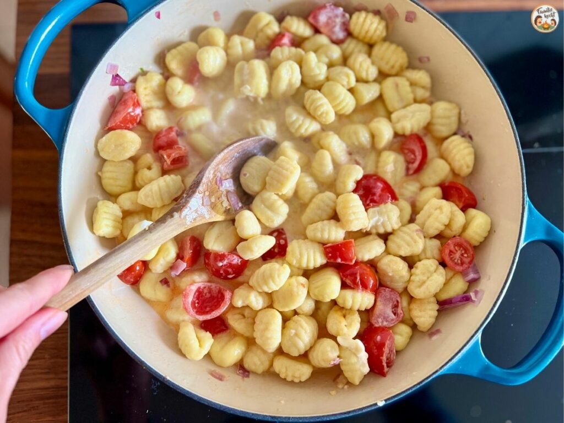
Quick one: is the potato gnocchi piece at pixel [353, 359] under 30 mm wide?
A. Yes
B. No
A
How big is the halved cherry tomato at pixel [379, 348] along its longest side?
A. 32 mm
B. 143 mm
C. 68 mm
A
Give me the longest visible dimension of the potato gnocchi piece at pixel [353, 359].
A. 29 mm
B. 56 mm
A
